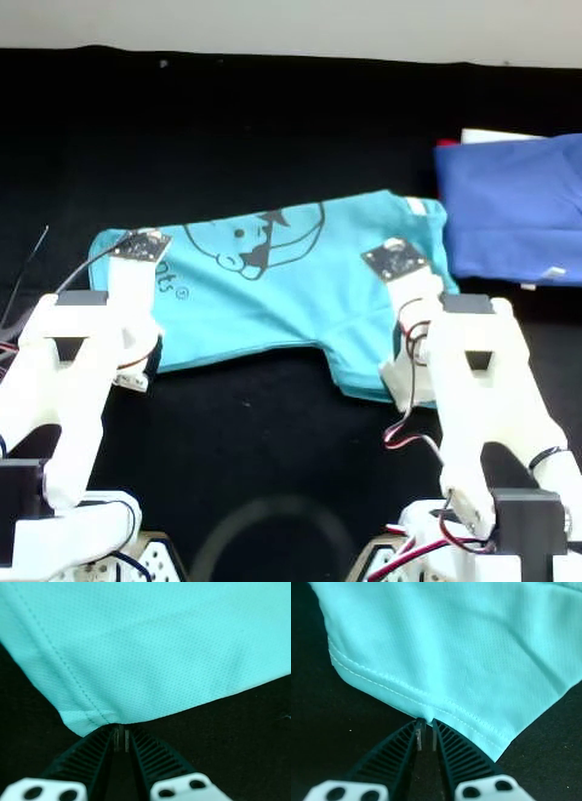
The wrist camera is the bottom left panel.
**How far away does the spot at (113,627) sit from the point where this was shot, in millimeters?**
Approx. 108 millimeters.

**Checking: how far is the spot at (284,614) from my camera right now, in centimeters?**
Approx. 12 centimeters.

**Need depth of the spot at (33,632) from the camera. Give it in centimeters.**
Approx. 10 centimeters.

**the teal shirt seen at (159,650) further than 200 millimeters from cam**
No.

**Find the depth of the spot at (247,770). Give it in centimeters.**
Approx. 14 centimeters.

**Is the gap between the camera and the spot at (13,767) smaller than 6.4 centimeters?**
No.

